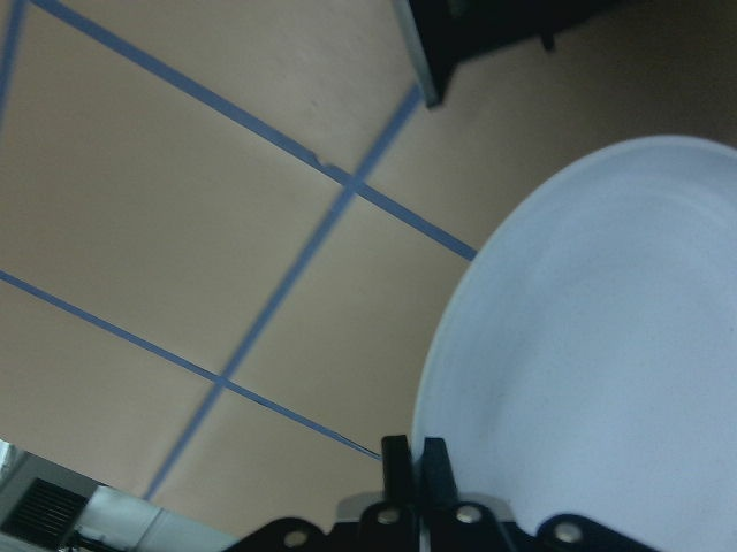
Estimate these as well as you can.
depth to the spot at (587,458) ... 0.207m
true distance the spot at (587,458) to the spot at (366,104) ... 0.233m
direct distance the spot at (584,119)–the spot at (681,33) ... 0.063m
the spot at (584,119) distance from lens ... 0.317m
